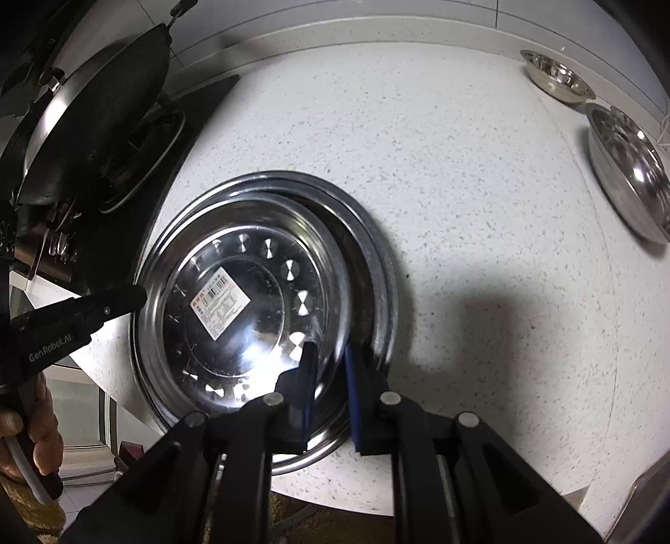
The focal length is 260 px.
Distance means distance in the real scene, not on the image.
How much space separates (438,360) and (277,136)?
0.209 metres

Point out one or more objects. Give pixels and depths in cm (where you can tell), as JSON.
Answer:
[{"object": "wok", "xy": [92, 126]}, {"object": "white barcode sticker", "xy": [235, 301], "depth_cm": 13.6}, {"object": "larger steel plate", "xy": [377, 260], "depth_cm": 12.3}]

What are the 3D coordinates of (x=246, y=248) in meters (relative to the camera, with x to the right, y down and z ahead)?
(-0.050, -0.020, 0.144)

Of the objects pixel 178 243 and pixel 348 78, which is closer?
pixel 178 243

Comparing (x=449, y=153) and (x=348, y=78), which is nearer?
(x=449, y=153)

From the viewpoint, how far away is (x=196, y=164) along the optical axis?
0.207 metres

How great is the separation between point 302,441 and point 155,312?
5.56 inches

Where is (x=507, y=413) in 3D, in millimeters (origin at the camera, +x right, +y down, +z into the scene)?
(90, 68, 97)

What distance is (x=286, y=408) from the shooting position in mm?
75

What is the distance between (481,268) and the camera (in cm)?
12.6

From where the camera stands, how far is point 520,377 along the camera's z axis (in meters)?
0.102

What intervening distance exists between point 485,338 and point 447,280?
37mm

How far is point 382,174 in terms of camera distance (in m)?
0.159

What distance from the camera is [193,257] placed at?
0.507 ft

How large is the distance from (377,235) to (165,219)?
18.2 cm

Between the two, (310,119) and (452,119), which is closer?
(452,119)

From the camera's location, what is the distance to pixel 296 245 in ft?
0.441

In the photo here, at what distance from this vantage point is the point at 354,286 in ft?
0.402
